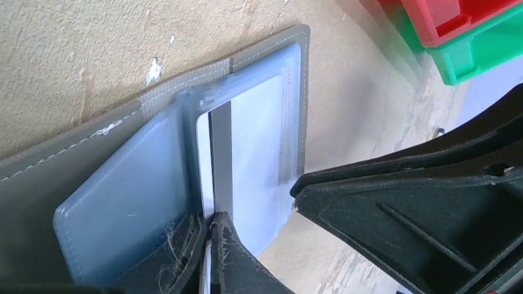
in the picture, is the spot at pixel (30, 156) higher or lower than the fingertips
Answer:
higher
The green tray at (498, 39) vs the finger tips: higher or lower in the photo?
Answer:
higher
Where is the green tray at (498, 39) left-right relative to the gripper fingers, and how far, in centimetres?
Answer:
24.4cm to the right
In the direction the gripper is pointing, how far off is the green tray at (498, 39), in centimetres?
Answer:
approximately 21.5cm
